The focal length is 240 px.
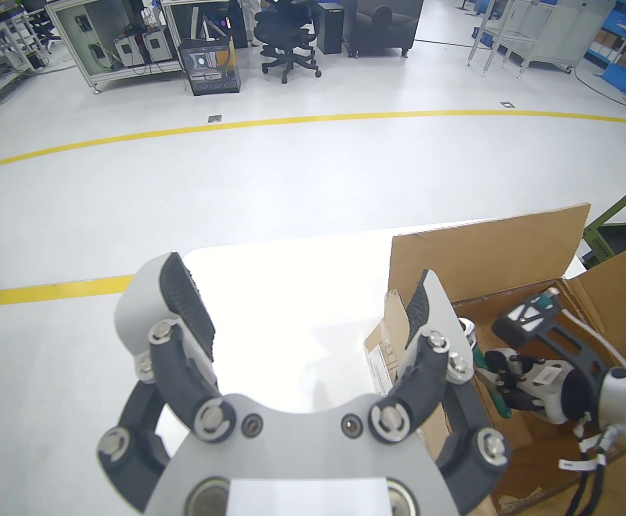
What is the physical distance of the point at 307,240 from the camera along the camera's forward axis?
587 millimetres

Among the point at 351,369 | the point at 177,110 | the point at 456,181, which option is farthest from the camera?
the point at 177,110

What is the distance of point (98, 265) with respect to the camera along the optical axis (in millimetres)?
1219

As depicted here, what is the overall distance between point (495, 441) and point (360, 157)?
1932mm

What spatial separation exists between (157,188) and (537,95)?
4106 mm

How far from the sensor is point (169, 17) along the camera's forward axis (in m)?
2.018

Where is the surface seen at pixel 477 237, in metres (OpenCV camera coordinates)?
(0.202, -0.025, 0.287)

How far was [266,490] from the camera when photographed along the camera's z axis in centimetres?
4.7

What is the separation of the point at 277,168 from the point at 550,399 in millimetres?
1738

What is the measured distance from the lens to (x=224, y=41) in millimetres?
2057

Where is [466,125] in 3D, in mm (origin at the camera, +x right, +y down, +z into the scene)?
(1380, -1191, 2084)

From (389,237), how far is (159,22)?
3370mm

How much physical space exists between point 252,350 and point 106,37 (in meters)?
3.667

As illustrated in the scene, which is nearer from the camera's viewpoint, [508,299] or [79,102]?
[508,299]

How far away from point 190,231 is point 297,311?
114.5 cm

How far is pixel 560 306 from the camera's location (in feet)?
0.777

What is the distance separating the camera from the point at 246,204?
4.897 feet

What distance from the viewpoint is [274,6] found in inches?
91.68

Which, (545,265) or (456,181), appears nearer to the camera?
(545,265)

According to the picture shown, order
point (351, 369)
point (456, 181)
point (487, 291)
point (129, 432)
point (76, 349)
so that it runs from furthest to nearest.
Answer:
point (456, 181) > point (76, 349) > point (351, 369) > point (487, 291) > point (129, 432)

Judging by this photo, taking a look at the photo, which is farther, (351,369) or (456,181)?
(456,181)

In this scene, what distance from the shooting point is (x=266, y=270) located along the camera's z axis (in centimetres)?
54.1

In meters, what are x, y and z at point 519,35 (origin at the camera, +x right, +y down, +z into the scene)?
(2.708, -2.907, 2.759)
